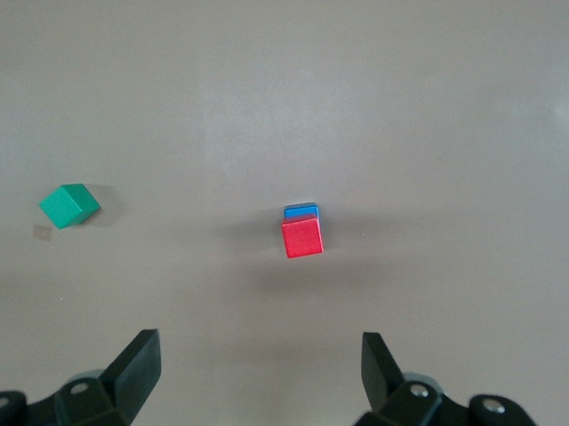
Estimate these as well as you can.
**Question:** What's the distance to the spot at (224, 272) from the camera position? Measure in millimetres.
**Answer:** 569 mm.

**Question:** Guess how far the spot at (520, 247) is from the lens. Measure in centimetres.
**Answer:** 55.5 cm.

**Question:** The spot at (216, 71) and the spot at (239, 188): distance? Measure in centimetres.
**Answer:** 18.2 cm.

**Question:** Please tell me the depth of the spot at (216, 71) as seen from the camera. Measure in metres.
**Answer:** 0.523 m.

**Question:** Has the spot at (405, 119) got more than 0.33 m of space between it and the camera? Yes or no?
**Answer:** Yes.

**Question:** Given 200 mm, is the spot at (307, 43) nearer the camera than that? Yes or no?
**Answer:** No.

